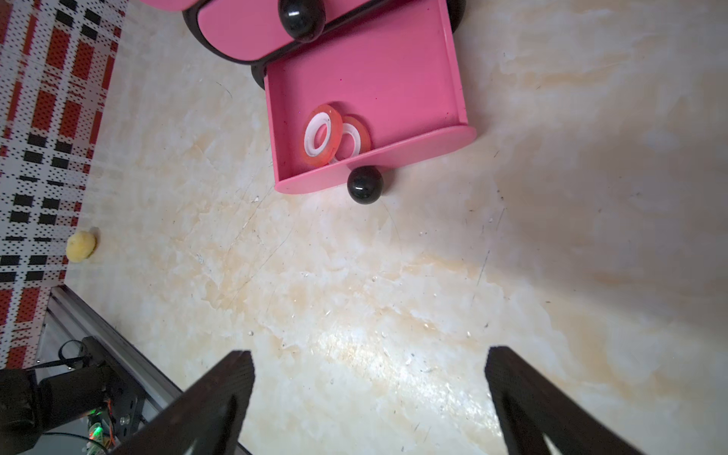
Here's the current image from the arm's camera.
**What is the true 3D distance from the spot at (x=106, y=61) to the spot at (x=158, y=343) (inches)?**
22.3 in.

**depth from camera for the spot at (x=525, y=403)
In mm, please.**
79 mm.

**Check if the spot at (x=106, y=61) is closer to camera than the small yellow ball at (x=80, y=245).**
No.

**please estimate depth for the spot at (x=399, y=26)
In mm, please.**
225 mm.

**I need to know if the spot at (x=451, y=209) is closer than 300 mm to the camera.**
Yes.

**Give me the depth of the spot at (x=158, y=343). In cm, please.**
35.9 cm.

